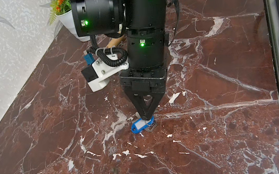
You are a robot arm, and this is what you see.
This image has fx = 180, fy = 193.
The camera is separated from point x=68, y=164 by 0.338 meters.
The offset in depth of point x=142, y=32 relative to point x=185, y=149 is -0.047 meters.
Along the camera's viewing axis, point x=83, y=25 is 0.219 meters out.
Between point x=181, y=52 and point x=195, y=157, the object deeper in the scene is point x=181, y=52.
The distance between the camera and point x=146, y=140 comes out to 0.317 meters.
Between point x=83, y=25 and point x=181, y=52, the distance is 0.256 meters.
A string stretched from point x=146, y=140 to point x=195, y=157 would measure 0.084 meters.
